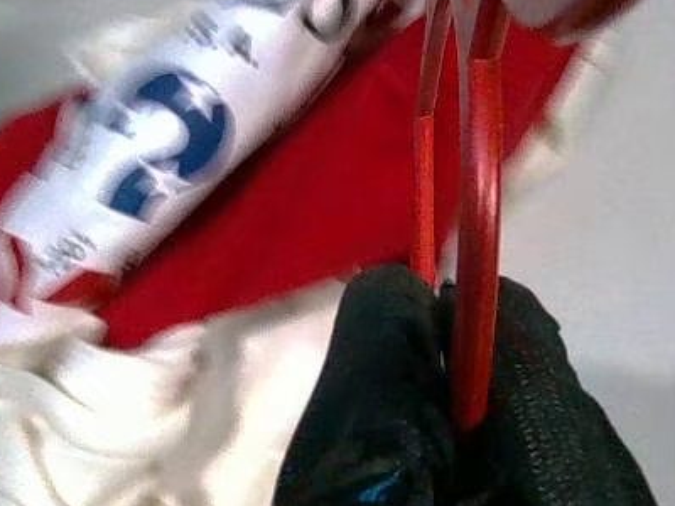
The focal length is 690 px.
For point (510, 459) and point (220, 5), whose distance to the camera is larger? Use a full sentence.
Ranking point (510, 459) and point (220, 5) by depth, the farther comes out as point (220, 5).
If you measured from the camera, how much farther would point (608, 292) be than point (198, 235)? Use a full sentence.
From the viewpoint, point (608, 292) is farther than point (198, 235) by approximately 13.8 cm.
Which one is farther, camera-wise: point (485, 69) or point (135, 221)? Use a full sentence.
Of point (485, 69) and point (135, 221), the one sitting further away is point (135, 221).
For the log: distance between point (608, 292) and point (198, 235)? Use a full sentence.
Going straight from point (608, 292) to point (198, 235) covers 24.0 cm.
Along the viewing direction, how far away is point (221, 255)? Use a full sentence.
From where the picture was taken, point (221, 255) is about 22.4 cm away.
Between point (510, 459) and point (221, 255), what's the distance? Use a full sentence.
The 3D distance between point (510, 459) and point (221, 255) comes to 17.3 cm.
